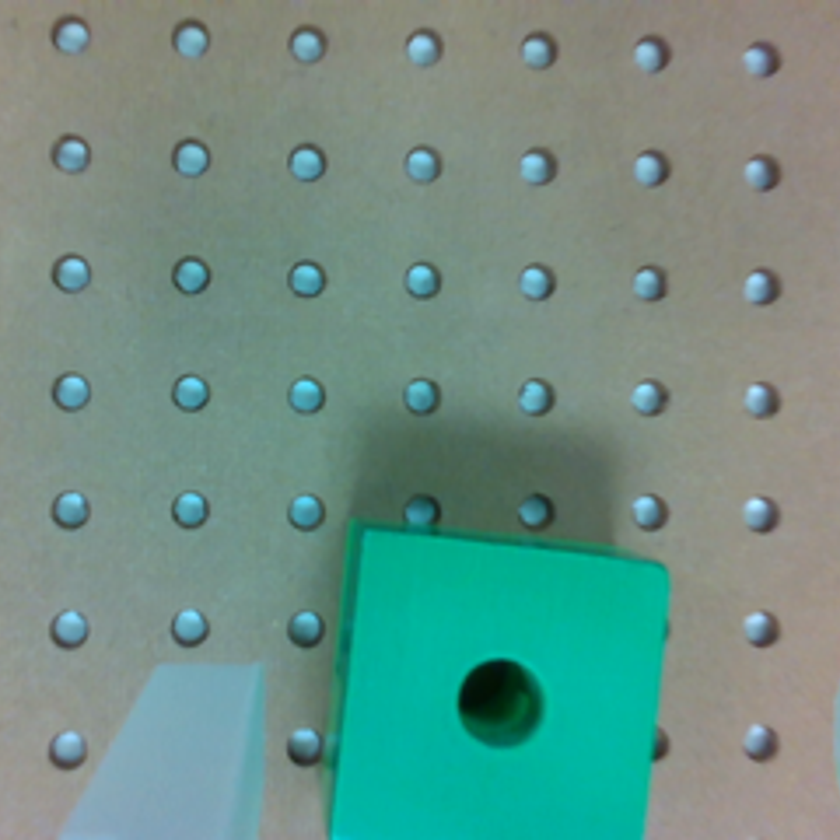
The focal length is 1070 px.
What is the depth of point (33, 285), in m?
0.228
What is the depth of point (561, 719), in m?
0.204
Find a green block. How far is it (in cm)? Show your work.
Location: (526, 736)
Edges: (338, 679), (655, 710)
Span in pixels = √((655 - 338)² + (710 - 679)²) = 319 px
True span ≈ 6.1 cm
Distance = focal length × true span / span in pixels = 1070 × 6.1 / 319 = 20.5 cm
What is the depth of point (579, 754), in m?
0.205
